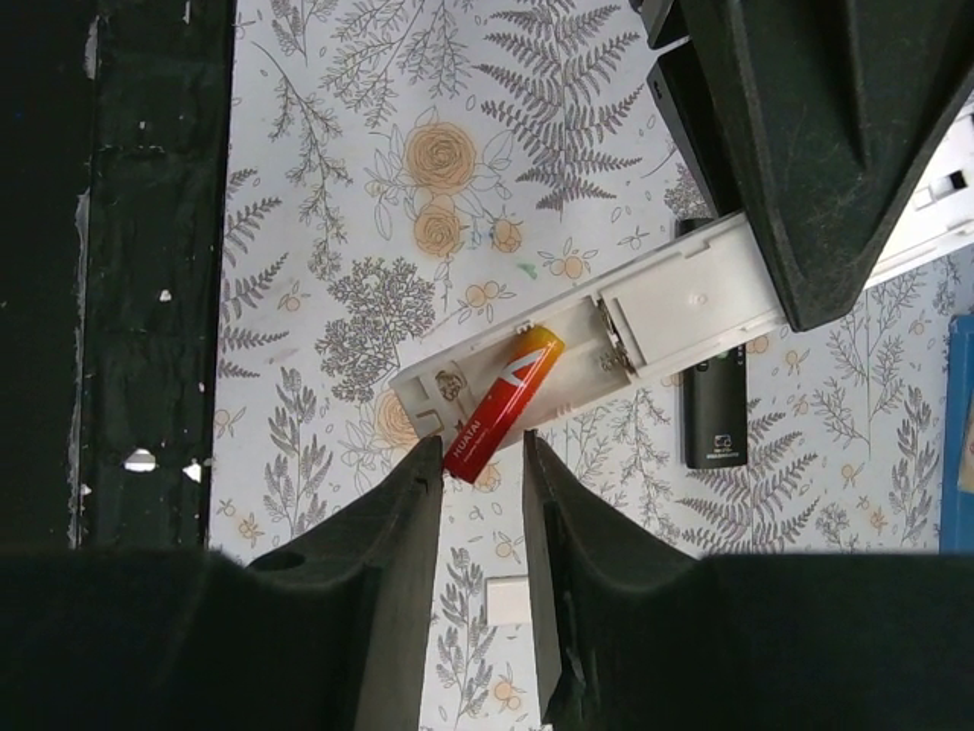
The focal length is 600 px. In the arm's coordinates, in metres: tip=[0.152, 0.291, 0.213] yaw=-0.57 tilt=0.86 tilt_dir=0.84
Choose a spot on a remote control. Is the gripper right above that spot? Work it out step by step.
Remote control: pixel (685, 297)
Going straight down, the gripper lands at: (482, 449)
Offset right in the image ≈ 0.047 m
Offset up in the image ≈ 0.037 m
Image right, in the arm's axes = (cos(yaw), sin(yaw)) = (cos(-0.57), sin(-0.57)) = (0.842, -0.540)
Image up, in the arm's axes = (-sin(yaw), cos(yaw)) = (0.540, 0.842)
Move = offset right × image right + offset up × image up = 0.047 × (0.842, -0.540) + 0.037 × (0.540, 0.842) = (0.060, 0.006) m
New position = tip + move = (0.152, 0.291) + (0.060, 0.006) = (0.212, 0.297) m
Length of the move = √(0.060² + 0.006²) = 0.060 m
Lined up (within 0.02 m)? 0.060 ≥ 0.02, so no
